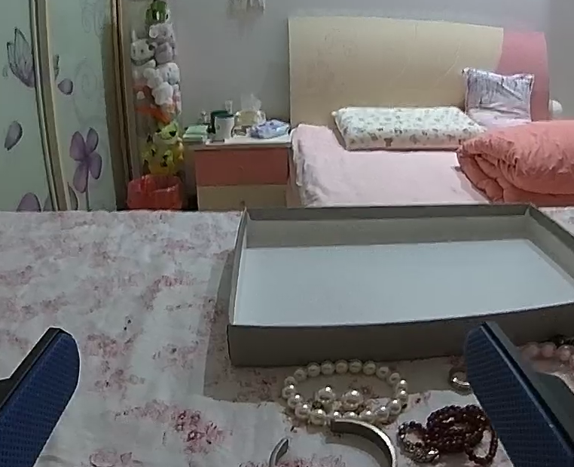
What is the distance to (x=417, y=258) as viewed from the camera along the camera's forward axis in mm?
438

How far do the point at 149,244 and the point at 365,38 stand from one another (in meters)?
2.021

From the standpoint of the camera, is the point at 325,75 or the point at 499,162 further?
the point at 325,75

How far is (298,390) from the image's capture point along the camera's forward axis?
281 millimetres

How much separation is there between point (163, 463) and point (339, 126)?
6.437 ft

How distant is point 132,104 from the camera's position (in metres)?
2.218

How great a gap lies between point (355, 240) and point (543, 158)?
104.0 centimetres

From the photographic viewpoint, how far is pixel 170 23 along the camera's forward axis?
201.0 cm

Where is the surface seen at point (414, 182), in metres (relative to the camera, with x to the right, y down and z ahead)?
(0.446, -0.174, 1.576)

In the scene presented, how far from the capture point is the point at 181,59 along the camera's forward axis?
2208 millimetres

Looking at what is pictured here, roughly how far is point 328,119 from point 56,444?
7.250 feet

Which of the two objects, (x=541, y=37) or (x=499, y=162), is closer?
(x=499, y=162)

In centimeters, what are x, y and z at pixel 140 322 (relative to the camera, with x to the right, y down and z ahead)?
(-11.2, 7.0, 34.3)

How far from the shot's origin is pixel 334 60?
2189 mm

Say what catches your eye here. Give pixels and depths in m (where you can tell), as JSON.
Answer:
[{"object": "dark red bead string", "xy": [447, 431]}, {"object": "tray", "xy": [424, 339], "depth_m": 0.294}]

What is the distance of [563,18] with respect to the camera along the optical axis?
85.23 inches

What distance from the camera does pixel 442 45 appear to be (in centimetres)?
216.8
